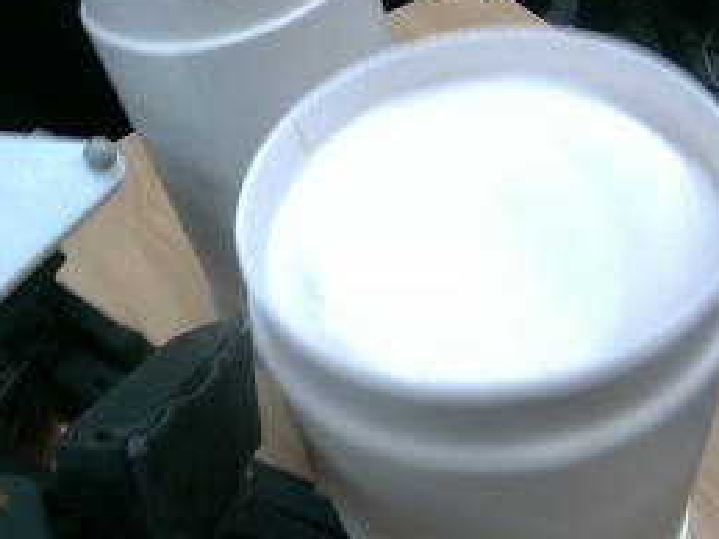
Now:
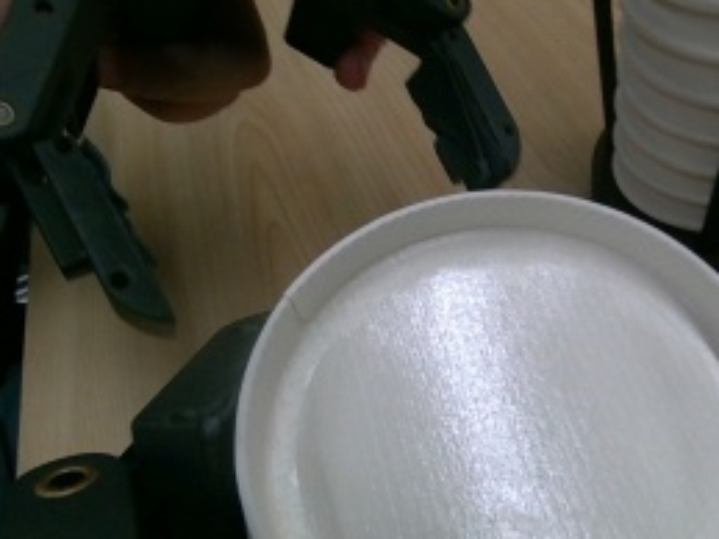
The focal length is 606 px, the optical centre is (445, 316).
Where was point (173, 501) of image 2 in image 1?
on the gripper
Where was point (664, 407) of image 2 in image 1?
out of view
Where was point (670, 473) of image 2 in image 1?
out of view
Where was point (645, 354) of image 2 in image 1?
out of view
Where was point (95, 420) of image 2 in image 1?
out of view
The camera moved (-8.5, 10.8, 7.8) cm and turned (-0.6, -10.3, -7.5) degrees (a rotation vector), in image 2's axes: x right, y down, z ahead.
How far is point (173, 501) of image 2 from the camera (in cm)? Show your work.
In image 1: it moves with the camera, so can't triangulate
Depth by eye ≈ 6.9 cm
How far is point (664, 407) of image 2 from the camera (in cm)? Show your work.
In image 1: out of view, so can't triangulate
Depth by eye ≈ 7.5 cm
